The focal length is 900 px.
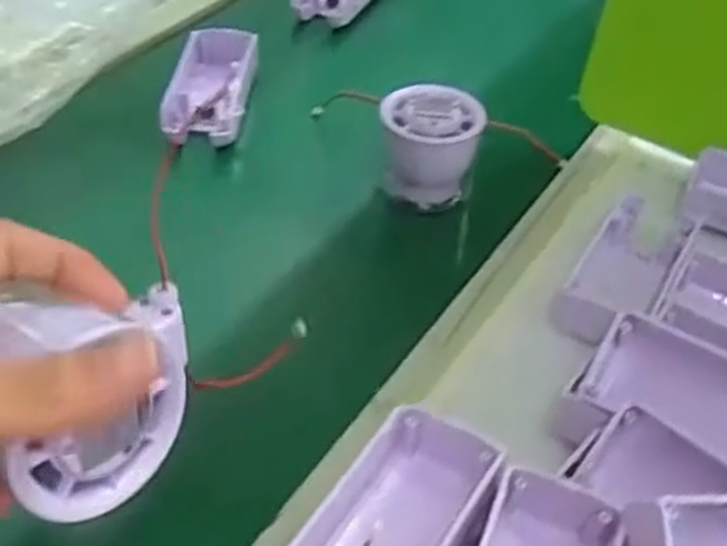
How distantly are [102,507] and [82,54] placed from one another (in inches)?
15.80

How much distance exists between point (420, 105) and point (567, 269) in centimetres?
13.3

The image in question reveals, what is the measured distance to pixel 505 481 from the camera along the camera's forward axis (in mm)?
317

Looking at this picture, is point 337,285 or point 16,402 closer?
point 16,402

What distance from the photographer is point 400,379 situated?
16.93 inches

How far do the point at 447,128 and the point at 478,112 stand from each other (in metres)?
0.026

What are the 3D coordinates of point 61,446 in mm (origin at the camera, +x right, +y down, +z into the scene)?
(-83, 47, 245)

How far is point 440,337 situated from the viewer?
0.447 meters

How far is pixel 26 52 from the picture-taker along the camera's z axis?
57.5 cm

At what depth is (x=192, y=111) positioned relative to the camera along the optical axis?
0.574m

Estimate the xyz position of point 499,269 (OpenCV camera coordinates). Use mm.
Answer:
(71, -2, 473)

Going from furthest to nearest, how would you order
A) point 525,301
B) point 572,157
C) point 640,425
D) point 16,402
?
point 572,157 > point 525,301 > point 640,425 > point 16,402

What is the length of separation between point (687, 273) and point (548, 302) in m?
0.072

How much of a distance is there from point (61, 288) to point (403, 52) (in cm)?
45.4

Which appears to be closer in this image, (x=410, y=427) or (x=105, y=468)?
(x=105, y=468)

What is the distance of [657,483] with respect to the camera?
1.128 feet

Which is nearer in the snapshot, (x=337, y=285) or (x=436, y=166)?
(x=436, y=166)

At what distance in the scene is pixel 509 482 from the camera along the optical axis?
31.9cm

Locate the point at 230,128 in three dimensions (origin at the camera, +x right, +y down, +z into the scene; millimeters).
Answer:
(-82, -89, 553)

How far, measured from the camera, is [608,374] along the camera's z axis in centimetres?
39.3

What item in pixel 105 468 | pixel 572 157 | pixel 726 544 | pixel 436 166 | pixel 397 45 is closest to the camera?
pixel 105 468

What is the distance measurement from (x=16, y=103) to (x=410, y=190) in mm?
252

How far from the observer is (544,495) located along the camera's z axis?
12.98 inches
